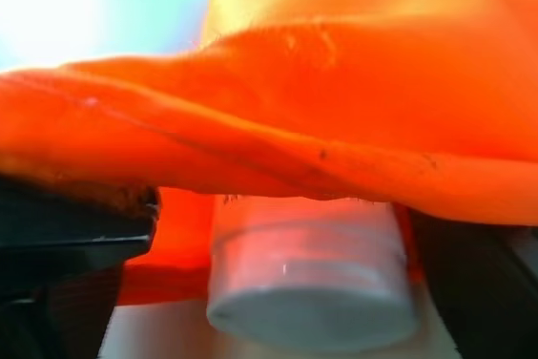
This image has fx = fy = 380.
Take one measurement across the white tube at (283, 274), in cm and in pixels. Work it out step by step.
Real span ≈ 4.3 cm
Edges: (211, 273), (409, 277)
Span in pixels = √((409 − 211)² + (277 − 273)²) = 198 px
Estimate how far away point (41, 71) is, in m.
0.054
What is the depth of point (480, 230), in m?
0.063
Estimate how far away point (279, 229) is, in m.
0.079
